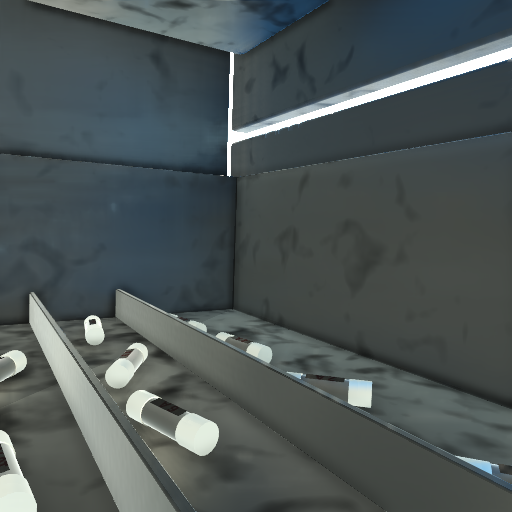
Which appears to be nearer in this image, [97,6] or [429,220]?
[429,220]

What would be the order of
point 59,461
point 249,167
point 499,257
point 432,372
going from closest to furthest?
point 59,461, point 499,257, point 432,372, point 249,167

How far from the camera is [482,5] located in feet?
0.684

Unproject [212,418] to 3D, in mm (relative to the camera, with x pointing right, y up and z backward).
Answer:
(-16, -61, -173)

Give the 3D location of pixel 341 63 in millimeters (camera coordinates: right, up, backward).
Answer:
(54, 122, -290)

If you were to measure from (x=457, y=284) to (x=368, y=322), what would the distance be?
0.063 m

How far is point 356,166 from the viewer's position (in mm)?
274

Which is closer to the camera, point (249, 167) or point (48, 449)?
point (48, 449)

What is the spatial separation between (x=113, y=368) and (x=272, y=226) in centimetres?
18.6

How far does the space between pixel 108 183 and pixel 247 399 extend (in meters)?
0.227

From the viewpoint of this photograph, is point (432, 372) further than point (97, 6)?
No

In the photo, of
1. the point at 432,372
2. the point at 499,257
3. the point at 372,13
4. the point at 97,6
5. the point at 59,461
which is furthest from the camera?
the point at 97,6

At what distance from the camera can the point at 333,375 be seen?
9.03 inches

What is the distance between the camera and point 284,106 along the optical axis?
34.4 cm

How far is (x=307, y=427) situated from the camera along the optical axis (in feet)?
0.481

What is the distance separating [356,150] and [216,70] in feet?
0.601

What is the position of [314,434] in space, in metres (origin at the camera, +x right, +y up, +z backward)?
(0.018, -0.056, -0.144)

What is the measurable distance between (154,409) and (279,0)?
0.268 m

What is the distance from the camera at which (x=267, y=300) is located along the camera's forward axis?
360mm

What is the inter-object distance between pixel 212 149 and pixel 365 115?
0.550ft

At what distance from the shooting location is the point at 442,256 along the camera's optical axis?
22.3cm

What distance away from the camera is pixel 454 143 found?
0.714 feet

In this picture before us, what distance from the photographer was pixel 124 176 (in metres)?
0.352
